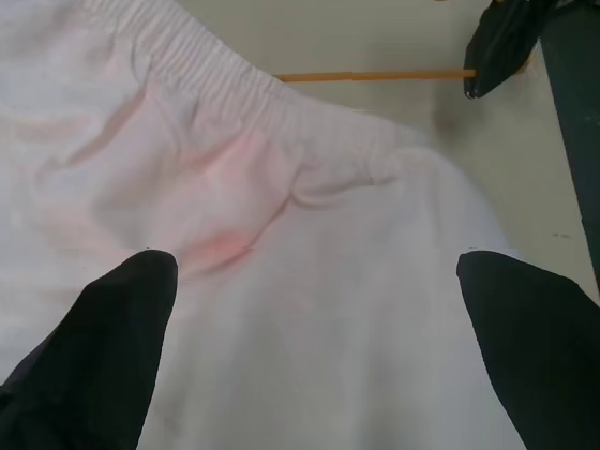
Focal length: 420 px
How much larger is the depth of the point at (415, 130) than that of the point at (521, 395)?
a: 0.283 metres
b: 0.144 metres
c: 0.202 metres
d: 0.398 metres
=> c: 0.202 metres
What's the camera depth reading for the point at (376, 170)?
a: 0.135 metres
b: 0.251 metres
=> b: 0.251 metres
How far is the point at (376, 170) to the point at (319, 206)?
a: 0.041 metres
b: 0.021 metres
=> a: 0.041 metres
What's the distance to the fabric at (354, 151) from the camera position?
a: 0.252 metres
b: 0.452 metres
=> a: 0.252 metres
i need the depth for the point at (368, 148)
a: 0.170 metres
b: 0.572 metres
c: 0.382 metres
d: 0.255 metres
=> d: 0.255 metres
what's the gap in depth from the point at (17, 424) to the point at (319, 206)
a: 0.189 metres
b: 0.798 metres
c: 0.388 metres
d: 0.092 metres
=> a: 0.189 metres
What distance is the point at (398, 151) from the camera at?
a: 0.256 metres
b: 0.172 metres
c: 0.383 metres
d: 0.115 metres
=> a: 0.256 metres
